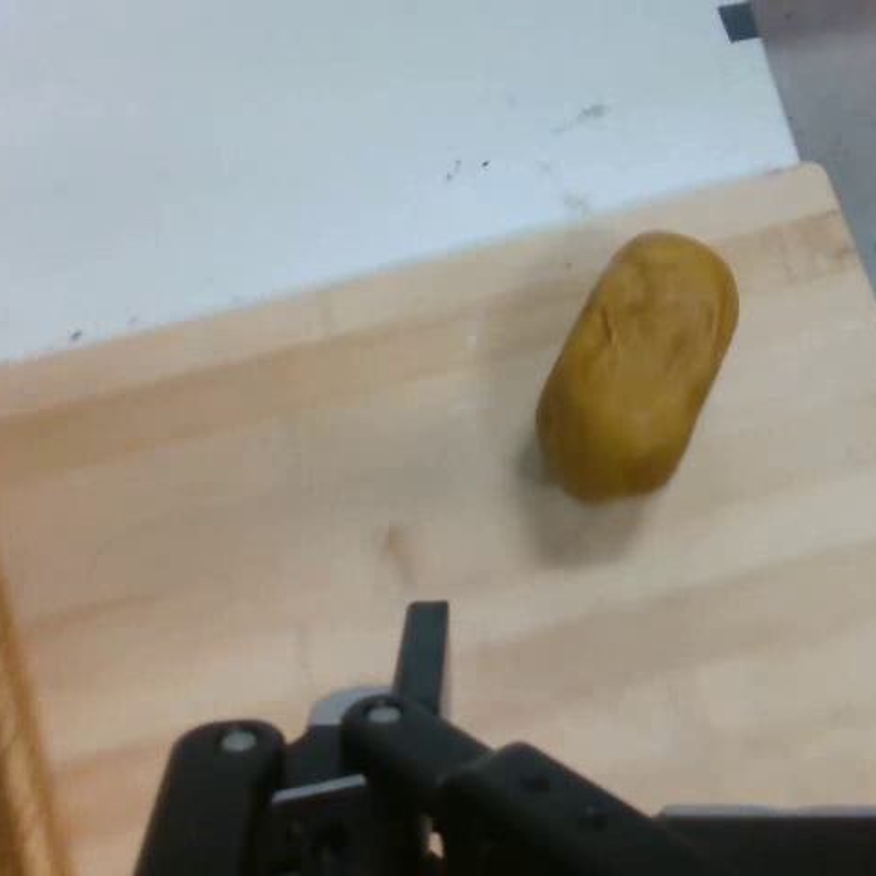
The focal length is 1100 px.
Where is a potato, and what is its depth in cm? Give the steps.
Position in the image: (637, 365)
Edge pixels: (577, 497), (697, 243)
Apparent size = √((697 − 577)² + (497 − 243)²) = 281 px
True size ≈ 9.1 cm
Distance from the camera = focal length × true size ÷ apparent size = 1100 × 9.1 ÷ 281 = 35.6 cm
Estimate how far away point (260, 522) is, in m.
0.383
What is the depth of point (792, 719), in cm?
36.5
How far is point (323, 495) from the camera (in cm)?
38.6
